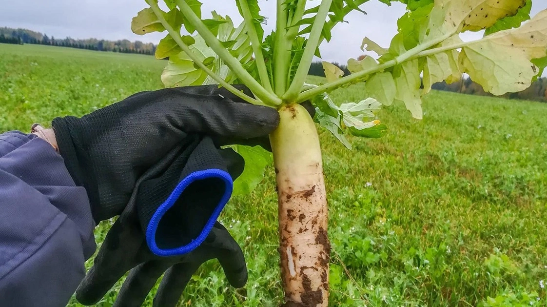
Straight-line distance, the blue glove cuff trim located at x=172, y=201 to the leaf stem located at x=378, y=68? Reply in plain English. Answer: The 3D distance between the blue glove cuff trim located at x=172, y=201 and the leaf stem located at x=378, y=68 comes to 8.7 inches.
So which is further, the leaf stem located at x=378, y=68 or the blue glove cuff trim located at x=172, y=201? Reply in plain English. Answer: Depth comparison of the leaf stem located at x=378, y=68 and the blue glove cuff trim located at x=172, y=201: the farther is the leaf stem.
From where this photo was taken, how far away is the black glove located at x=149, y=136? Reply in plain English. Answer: The black glove located at x=149, y=136 is at a depth of 18.0 inches.
